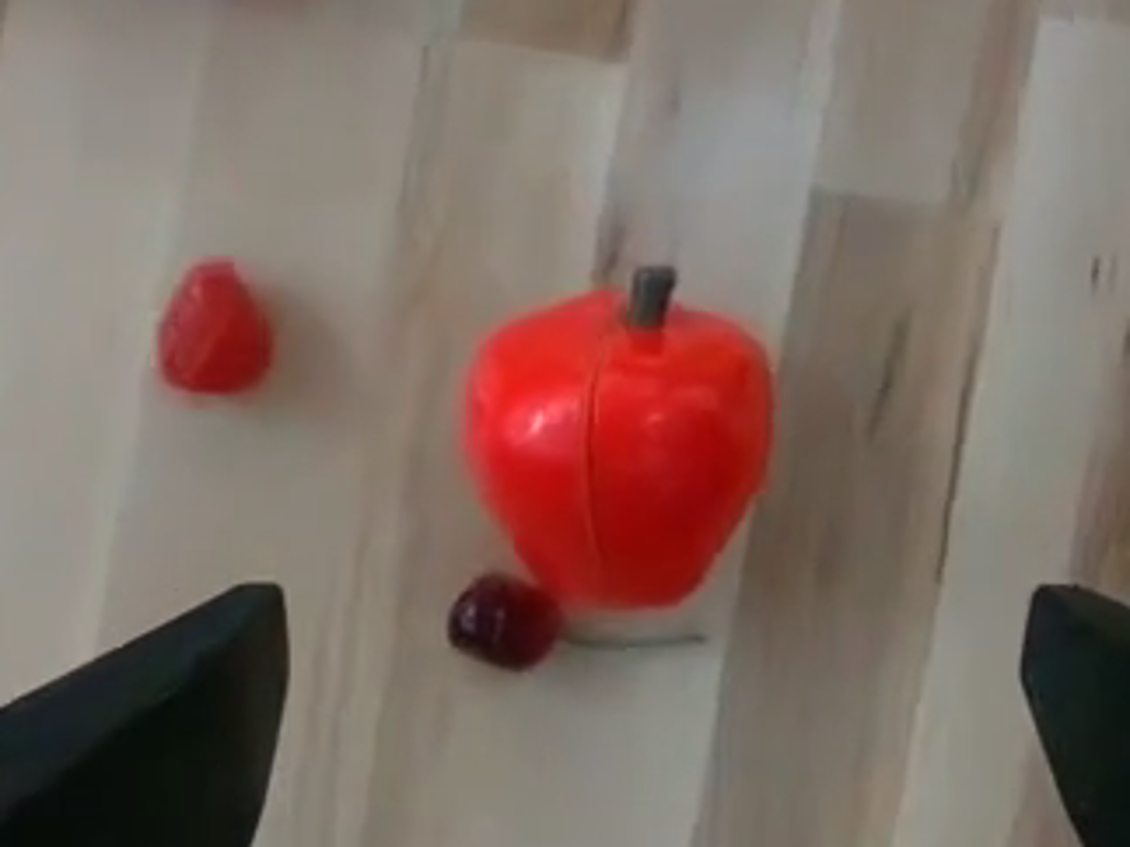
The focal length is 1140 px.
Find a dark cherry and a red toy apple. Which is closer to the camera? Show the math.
Dark cherry: at (505, 624), depth ≈ 23.0 cm
Red toy apple: at (620, 383), depth ≈ 19.7 cm
Depths: 19.7 < 23.0
Closer: red toy apple
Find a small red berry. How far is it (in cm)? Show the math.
Pixel: (215, 337)
Edge pixels: (215, 260), (215, 393)
Span in pixels = 393 − 260 = 133 px
Actual span ≈ 2.7 cm
Distance from the camera = focal length × actual span ÷ span in pixels = 1140 × 2.7 ÷ 133 = 23.1 cm
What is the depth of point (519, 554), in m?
0.221
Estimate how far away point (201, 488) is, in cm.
24.0
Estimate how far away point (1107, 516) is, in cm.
24.9
